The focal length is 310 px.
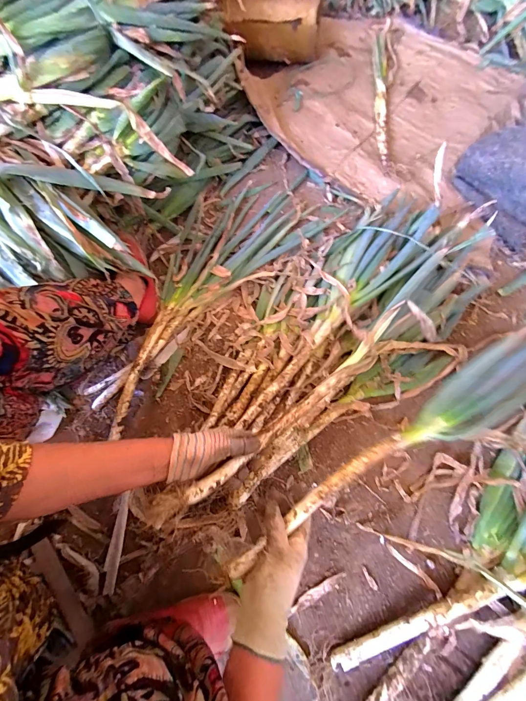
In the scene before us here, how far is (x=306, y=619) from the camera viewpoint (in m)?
0.543

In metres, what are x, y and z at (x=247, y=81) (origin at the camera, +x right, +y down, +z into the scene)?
(-0.044, -0.754, 0.866)

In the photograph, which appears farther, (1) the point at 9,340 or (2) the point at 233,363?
(2) the point at 233,363

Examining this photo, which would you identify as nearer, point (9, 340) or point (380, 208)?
point (9, 340)

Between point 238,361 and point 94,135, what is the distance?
0.551m

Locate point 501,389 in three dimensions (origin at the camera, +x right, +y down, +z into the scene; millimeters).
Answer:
(399, 65, 517)

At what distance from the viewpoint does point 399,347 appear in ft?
2.206

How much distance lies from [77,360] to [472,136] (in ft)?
4.228

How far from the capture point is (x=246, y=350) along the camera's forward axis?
0.707m

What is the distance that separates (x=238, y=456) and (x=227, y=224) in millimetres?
640

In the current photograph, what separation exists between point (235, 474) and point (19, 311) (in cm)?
41.5

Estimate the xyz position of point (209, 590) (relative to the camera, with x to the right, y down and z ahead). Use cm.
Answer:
(-9.5, 42.3, 54.6)

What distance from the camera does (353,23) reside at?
1231 millimetres

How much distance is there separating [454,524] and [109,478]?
607 mm

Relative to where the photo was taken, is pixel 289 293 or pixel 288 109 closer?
pixel 289 293

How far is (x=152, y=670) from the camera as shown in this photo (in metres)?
0.258

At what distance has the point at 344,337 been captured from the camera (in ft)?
2.270

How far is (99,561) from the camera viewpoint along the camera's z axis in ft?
1.932

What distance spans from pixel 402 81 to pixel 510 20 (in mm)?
389

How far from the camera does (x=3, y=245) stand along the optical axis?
566 mm

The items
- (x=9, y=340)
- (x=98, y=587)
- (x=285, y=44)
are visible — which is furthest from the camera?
(x=285, y=44)

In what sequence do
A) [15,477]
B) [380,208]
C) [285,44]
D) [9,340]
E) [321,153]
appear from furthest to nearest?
[285,44], [321,153], [380,208], [9,340], [15,477]

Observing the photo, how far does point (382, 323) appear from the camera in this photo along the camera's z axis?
60.0 centimetres
